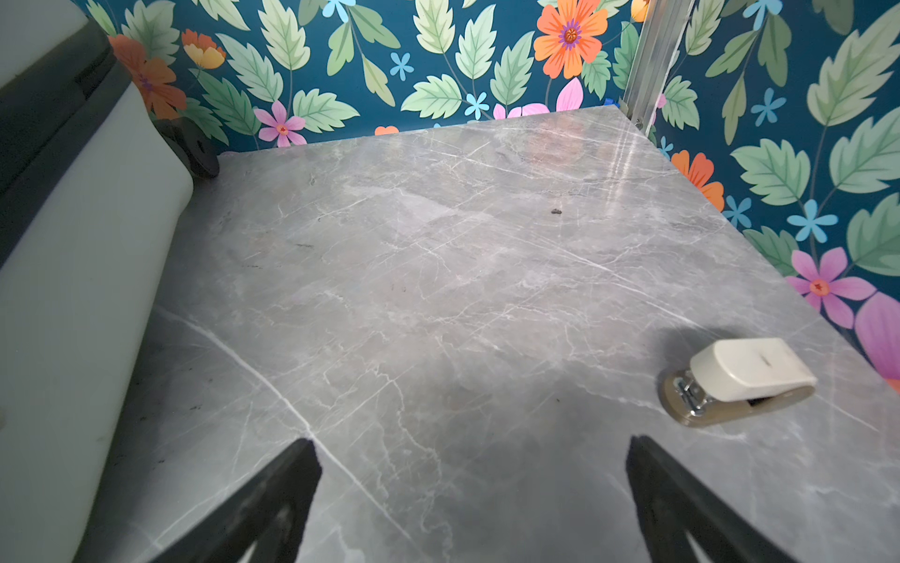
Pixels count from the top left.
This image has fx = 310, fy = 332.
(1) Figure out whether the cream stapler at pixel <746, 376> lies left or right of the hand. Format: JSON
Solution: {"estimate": "right"}
